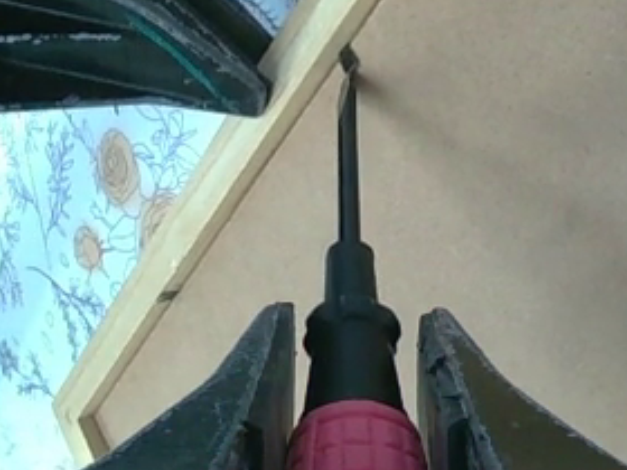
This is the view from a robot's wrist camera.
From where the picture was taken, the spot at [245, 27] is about 8.7 in away.
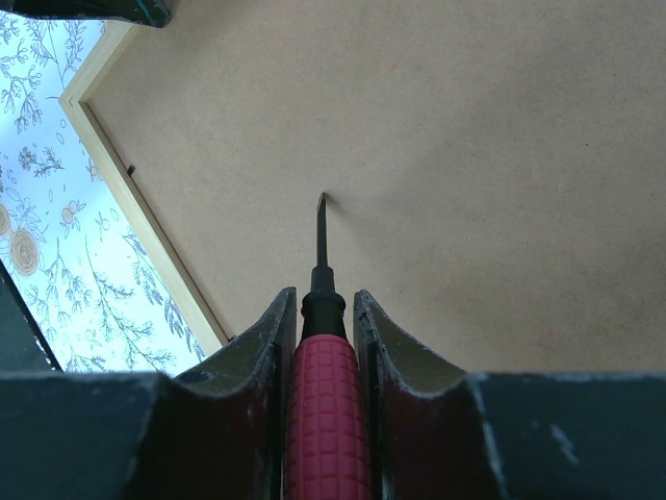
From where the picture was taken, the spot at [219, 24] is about 9.2 in away.
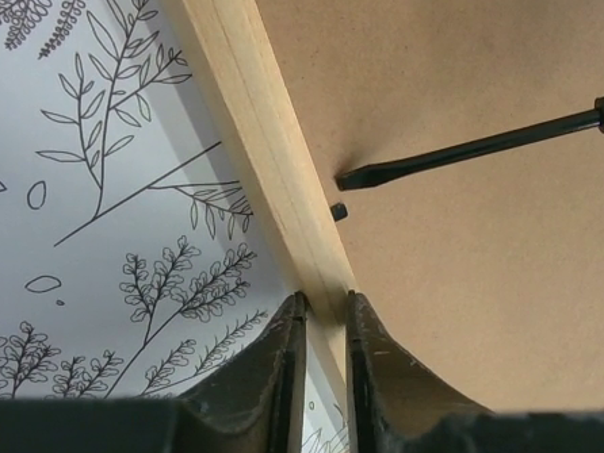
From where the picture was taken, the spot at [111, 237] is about 5.0 in away.
